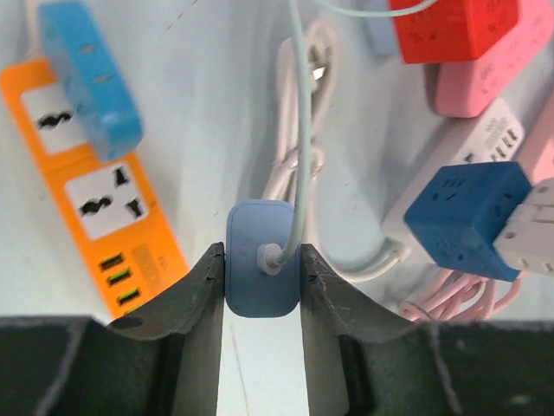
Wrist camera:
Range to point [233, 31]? 26.2 cm
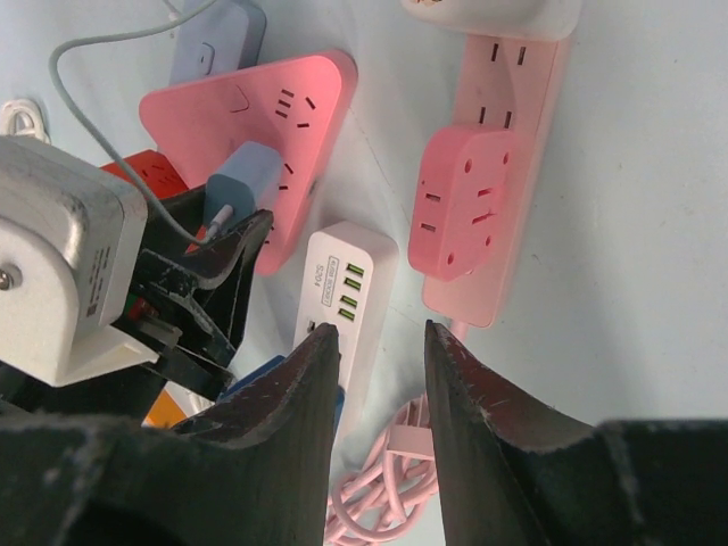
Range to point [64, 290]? 11.0 cm
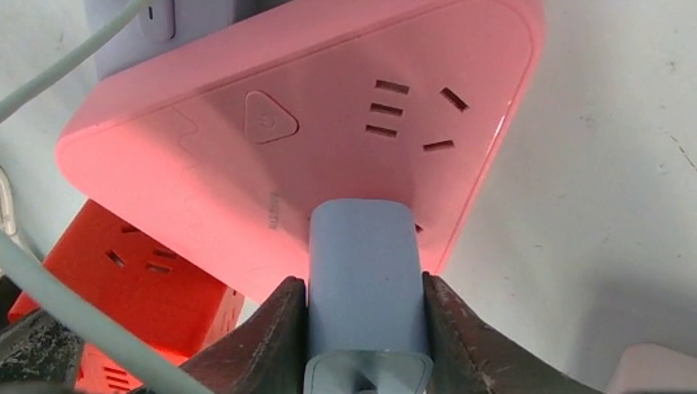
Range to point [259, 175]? 14.8 cm
